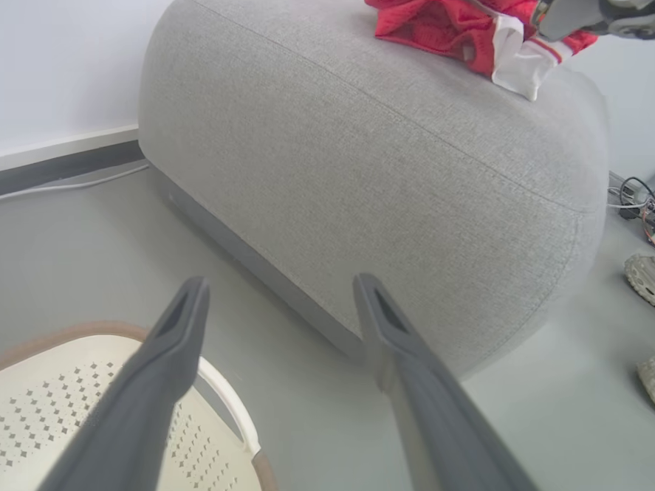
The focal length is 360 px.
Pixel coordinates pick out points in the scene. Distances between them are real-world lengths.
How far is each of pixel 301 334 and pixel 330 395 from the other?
0.320 feet

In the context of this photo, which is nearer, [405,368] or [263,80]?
[405,368]

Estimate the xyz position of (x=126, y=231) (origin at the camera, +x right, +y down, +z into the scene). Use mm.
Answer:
(-322, -24, 549)

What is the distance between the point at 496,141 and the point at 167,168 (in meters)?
0.401

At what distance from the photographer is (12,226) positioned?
1.540ft

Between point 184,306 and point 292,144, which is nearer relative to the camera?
point 184,306

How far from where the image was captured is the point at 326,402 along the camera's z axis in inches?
19.05

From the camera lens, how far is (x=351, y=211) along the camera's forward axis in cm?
35.5

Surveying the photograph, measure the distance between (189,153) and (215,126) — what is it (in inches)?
2.61

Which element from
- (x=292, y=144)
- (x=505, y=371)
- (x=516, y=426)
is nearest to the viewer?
(x=292, y=144)

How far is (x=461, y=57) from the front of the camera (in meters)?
0.394

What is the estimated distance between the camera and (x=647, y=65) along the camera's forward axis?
1099mm

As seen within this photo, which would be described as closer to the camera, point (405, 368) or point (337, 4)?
point (405, 368)

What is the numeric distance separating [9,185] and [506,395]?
84.7cm

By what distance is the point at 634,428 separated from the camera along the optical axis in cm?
60.6

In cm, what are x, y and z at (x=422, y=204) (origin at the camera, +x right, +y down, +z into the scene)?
(8.2, -3.5, 32.3)

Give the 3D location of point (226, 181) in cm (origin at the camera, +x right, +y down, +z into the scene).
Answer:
(-12.2, -7.9, 43.1)

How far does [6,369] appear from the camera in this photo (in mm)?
236

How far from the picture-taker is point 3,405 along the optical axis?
25.3 cm

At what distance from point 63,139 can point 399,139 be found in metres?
0.560

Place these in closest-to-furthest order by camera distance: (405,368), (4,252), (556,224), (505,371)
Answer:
(405,368) → (556,224) → (4,252) → (505,371)

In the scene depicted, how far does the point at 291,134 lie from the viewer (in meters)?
0.364

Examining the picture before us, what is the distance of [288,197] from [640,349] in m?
0.833
